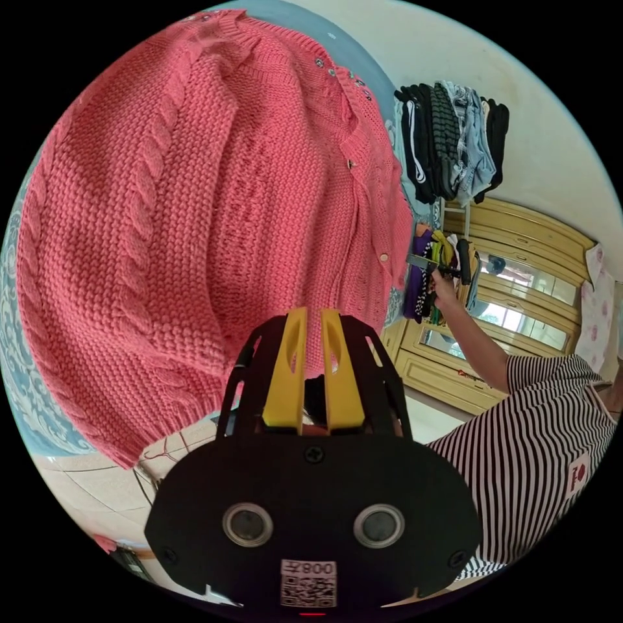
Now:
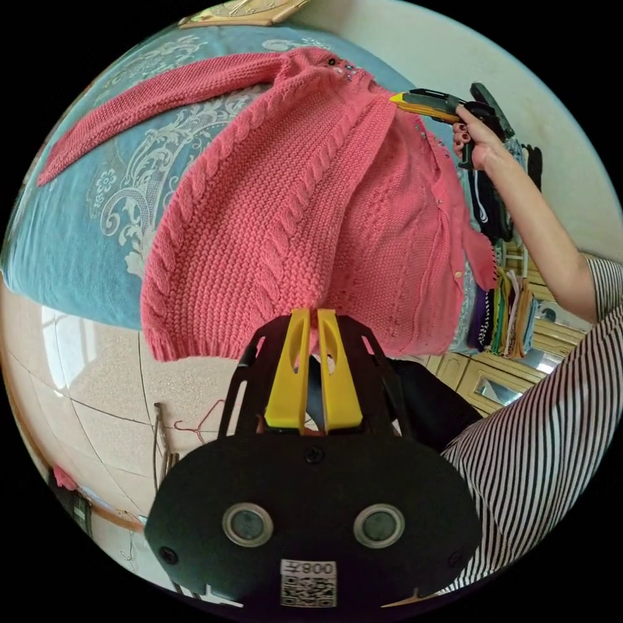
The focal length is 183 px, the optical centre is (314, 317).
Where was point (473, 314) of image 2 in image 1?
[409, 285]
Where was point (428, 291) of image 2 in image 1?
[337, 300]
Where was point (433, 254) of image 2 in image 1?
[341, 247]
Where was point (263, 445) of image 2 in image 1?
on the gripper
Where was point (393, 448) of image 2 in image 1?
on the gripper
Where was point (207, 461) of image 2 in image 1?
on the gripper
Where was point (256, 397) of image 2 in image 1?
on the gripper
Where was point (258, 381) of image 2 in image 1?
on the gripper
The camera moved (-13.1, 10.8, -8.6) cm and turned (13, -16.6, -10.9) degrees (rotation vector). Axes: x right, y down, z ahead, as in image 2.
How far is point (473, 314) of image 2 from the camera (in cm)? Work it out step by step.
In image 1: (409, 285)
Lens distortion: too large to triangulate
Depth ≈ 58.4 cm
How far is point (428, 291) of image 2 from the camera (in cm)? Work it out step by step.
In image 1: (337, 300)
Lens distortion: too large to triangulate
Depth ≈ 34.9 cm
